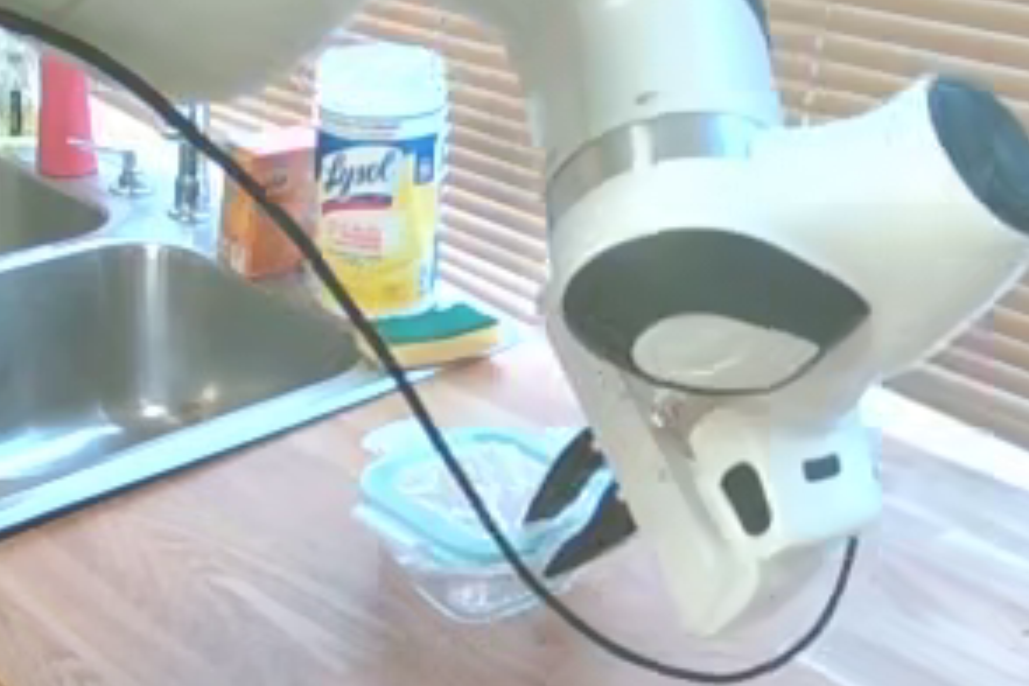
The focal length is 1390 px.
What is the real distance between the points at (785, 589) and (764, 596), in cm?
1.1
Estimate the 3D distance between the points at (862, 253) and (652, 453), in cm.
19.2
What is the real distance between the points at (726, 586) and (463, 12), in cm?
27.9
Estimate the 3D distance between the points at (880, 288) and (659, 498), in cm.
18.7
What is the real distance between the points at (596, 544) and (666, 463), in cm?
8.4
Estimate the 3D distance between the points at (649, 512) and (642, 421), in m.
0.044
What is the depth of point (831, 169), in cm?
47.2
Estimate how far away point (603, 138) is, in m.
0.496
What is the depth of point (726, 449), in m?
0.583
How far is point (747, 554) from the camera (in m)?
0.597
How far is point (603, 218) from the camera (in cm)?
48.3
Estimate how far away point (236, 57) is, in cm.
35.4
